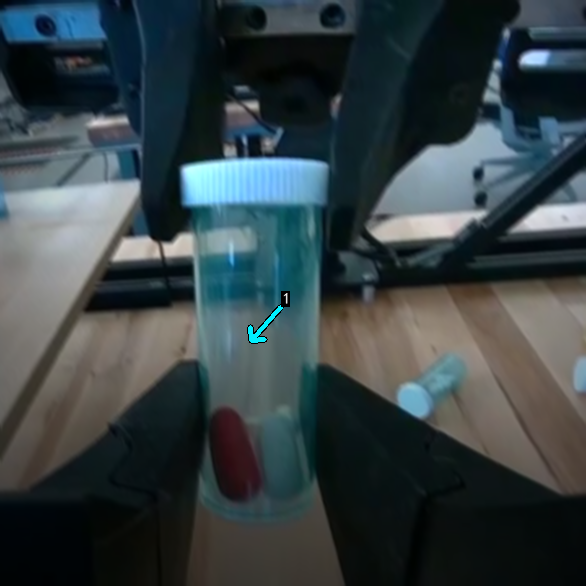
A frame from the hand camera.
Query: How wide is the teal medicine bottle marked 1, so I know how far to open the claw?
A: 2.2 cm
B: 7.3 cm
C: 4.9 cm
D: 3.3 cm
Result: A
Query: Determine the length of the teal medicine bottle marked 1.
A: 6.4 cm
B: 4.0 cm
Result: A
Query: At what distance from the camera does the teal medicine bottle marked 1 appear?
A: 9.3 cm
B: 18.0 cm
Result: A
